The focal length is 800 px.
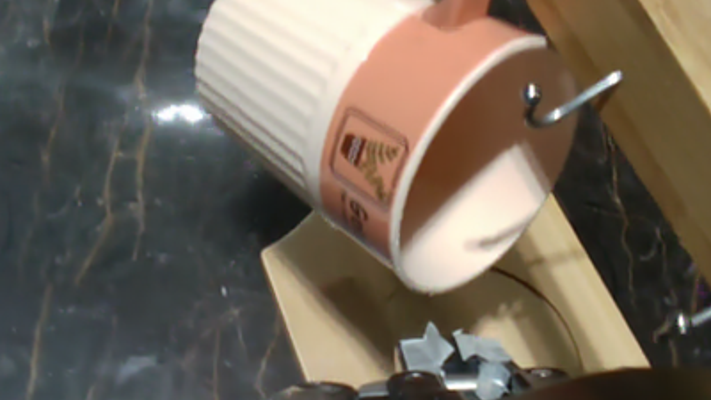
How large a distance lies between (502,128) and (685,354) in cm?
18.0

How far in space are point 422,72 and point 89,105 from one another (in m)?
0.24

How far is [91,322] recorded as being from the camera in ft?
1.18

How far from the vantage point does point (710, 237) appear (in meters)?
0.19

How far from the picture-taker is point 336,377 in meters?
0.36

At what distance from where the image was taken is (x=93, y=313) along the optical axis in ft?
1.18

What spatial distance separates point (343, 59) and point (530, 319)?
0.20m

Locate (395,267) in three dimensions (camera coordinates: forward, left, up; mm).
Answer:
(239, -12, -20)

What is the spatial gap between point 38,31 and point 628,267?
33.1 cm

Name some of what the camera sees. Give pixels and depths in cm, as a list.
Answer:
- cup rack (637,107): 20.1 cm
- salmon-pink cup (351,107): 22.9 cm

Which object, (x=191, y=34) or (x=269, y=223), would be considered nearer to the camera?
(x=269, y=223)

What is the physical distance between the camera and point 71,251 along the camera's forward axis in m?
0.37

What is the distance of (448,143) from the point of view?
0.29 metres

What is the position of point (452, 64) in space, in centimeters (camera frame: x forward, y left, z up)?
(21.8, -2.6, 3.6)

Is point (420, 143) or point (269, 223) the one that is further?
point (269, 223)

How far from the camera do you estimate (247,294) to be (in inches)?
14.76

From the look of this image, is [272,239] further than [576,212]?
No

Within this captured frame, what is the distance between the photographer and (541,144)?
0.902 feet
